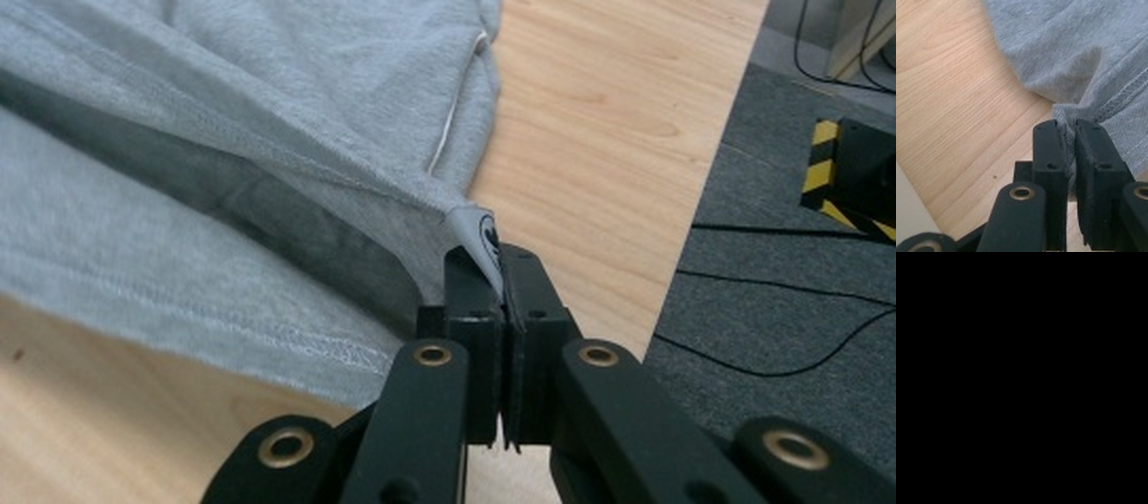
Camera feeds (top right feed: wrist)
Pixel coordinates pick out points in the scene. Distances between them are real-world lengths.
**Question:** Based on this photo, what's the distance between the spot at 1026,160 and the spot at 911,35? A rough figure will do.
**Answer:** 0.15 metres.

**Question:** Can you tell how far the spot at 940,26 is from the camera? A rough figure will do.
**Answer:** 0.24 metres.

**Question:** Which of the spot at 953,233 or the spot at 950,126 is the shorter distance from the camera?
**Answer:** The spot at 953,233.

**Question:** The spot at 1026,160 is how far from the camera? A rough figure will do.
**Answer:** 0.18 metres.

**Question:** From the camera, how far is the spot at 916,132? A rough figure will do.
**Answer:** 0.21 metres.

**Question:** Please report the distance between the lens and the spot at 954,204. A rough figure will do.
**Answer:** 0.18 metres.

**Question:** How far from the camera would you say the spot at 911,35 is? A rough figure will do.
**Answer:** 0.25 metres.

